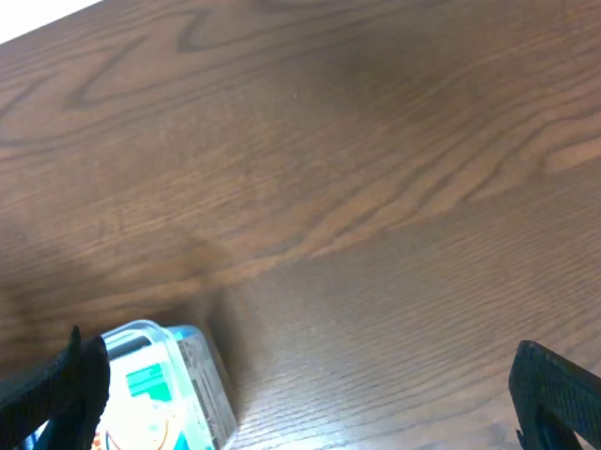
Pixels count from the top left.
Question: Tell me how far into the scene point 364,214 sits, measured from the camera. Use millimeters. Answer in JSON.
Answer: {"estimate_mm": 369}

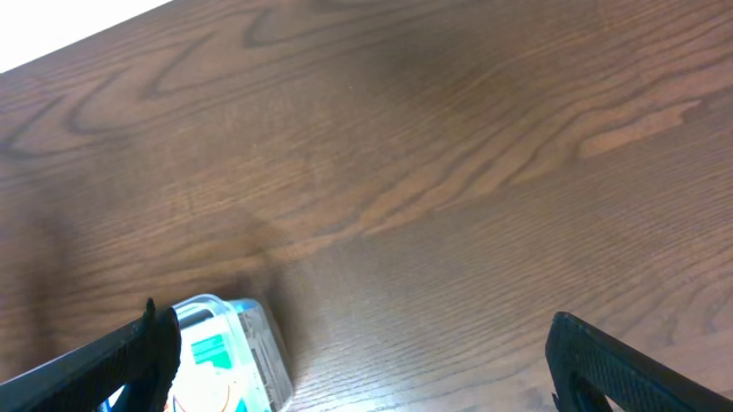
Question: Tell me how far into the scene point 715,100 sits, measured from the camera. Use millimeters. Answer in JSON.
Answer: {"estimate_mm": 344}

